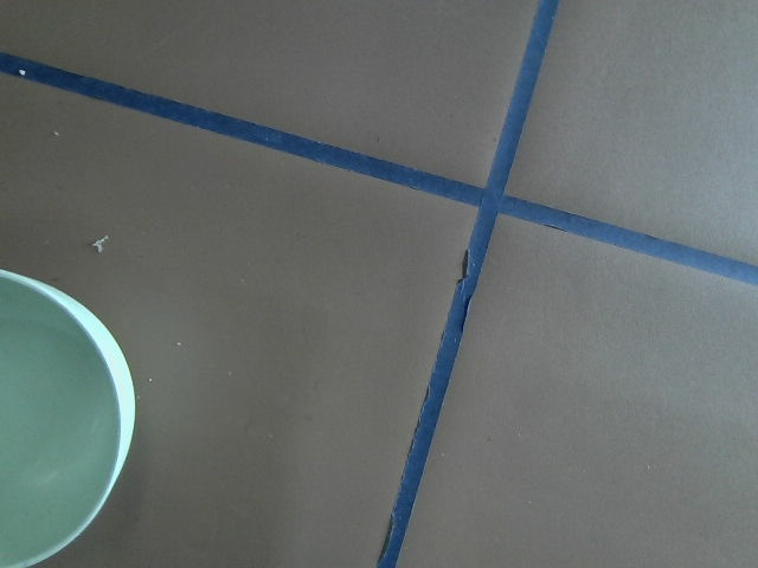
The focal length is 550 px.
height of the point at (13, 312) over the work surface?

Its height is 1.7 cm.

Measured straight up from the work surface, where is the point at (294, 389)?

Its height is 0.0 cm.

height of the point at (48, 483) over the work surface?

Its height is 1.6 cm.

